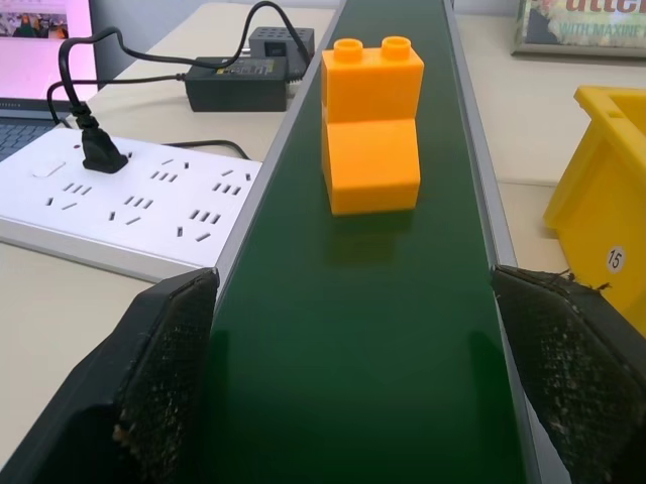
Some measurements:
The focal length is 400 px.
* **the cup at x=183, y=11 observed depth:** Cup not visible.
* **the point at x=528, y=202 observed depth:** 25 centimetres.
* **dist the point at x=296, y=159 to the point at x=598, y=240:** 15 centimetres.
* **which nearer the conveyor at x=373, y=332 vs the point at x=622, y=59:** The conveyor at x=373, y=332.
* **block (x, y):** x=370, y=125
